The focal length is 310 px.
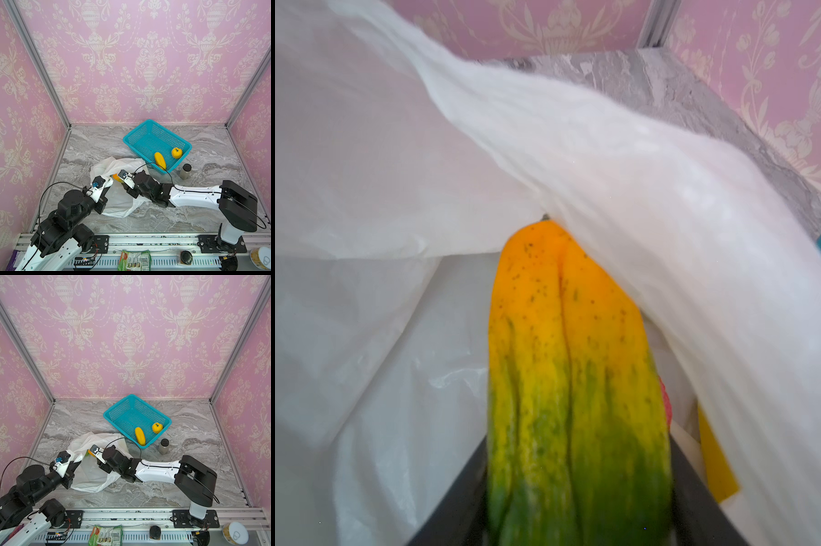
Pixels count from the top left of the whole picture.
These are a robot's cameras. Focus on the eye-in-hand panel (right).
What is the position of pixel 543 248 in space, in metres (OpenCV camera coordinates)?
(-0.001, -0.006, 0.081)

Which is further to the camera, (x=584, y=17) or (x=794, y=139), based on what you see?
(x=584, y=17)

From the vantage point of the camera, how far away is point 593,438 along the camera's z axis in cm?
6.6

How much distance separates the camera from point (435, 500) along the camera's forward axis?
18.4 centimetres

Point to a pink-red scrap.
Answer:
(665, 401)

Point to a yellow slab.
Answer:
[716, 454]

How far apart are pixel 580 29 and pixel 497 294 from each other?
0.595 m

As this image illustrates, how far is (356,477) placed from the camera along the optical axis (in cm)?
18.6

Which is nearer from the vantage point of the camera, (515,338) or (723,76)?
(515,338)

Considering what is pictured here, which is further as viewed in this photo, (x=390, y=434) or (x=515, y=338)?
(x=390, y=434)

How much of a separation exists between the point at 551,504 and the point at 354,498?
0.175 meters

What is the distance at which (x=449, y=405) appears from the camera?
0.207 meters

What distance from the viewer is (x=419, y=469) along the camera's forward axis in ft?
0.623

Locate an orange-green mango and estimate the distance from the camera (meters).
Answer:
[565,331], 0.075 meters

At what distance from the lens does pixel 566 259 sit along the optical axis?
79 millimetres

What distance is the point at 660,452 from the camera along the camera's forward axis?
66 millimetres

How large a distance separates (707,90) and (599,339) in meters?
0.577

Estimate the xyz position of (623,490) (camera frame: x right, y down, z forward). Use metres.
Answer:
(0.016, 0.042, 0.062)

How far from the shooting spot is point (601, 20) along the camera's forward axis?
52.1cm

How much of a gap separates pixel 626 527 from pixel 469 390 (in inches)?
6.54
